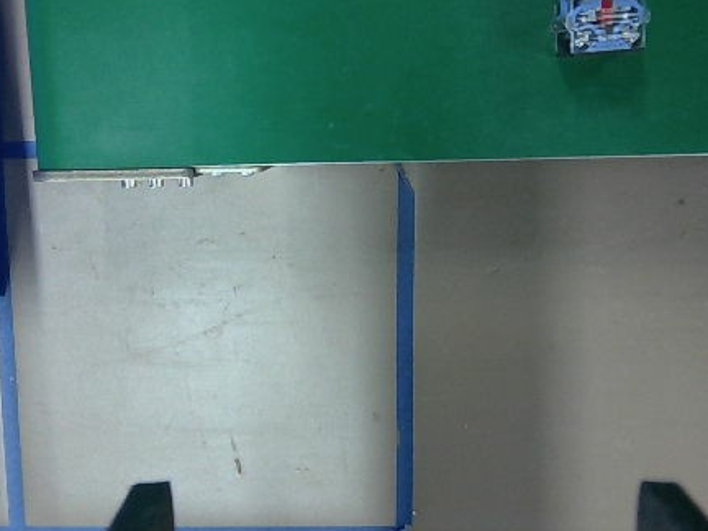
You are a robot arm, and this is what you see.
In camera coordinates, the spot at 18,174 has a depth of 444 millimetres.
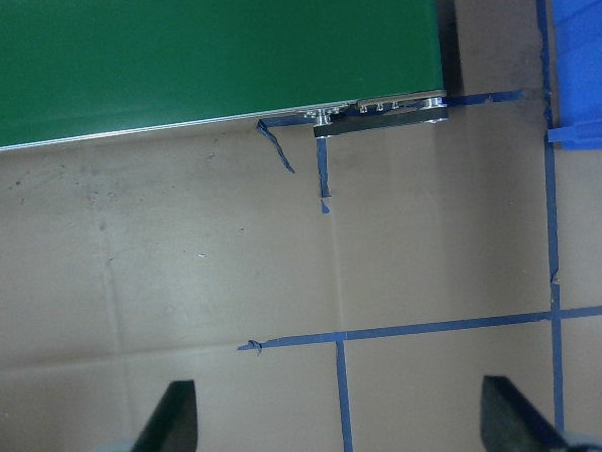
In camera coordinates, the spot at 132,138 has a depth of 499 millimetres.
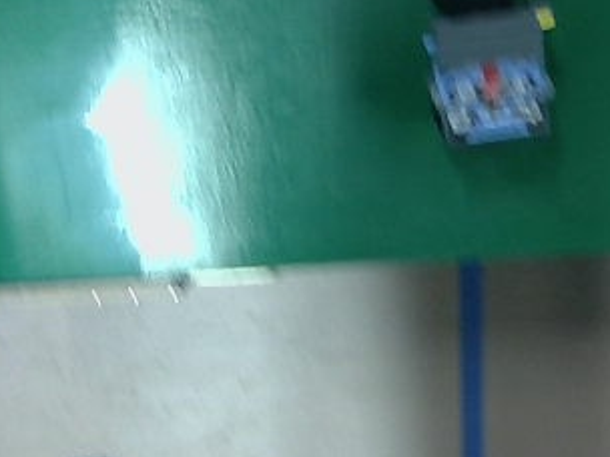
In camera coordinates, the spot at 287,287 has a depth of 413 millimetres.
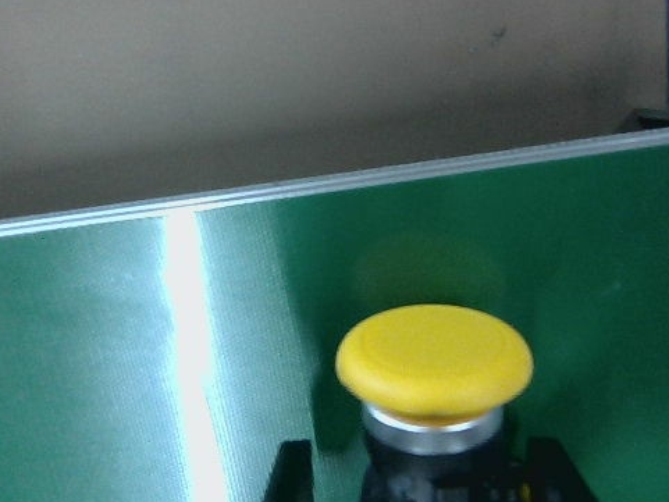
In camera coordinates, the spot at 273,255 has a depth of 153 millimetres.
